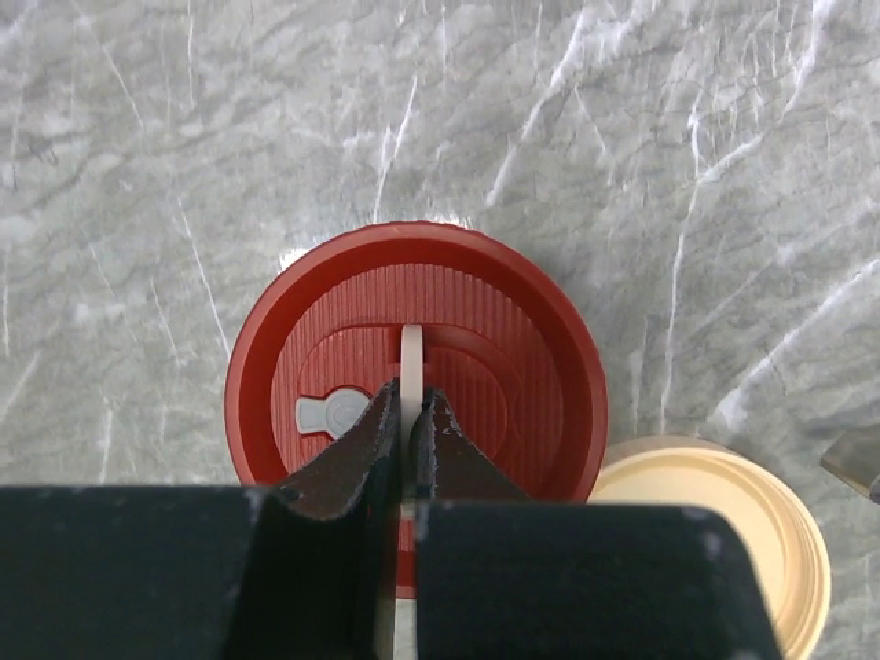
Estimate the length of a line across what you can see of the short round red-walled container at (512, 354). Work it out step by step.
Real span ≈ 10.4 cm
Opposite edges: (235, 347), (601, 367)
Apparent span = √((601 − 235)² + (367 − 347)²) = 367 px
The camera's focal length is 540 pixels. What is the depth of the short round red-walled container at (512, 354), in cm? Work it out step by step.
Depth = focal length × real span / apparent span = 540 × 10.4 / 367 = 15.3 cm
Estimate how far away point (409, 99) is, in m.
0.213
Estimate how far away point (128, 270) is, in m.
0.226
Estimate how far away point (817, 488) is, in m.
0.222
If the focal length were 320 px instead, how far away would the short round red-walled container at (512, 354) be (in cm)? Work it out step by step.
Depth = focal length × real span / apparent span = 320 × 10.4 / 367 = 9.1 cm
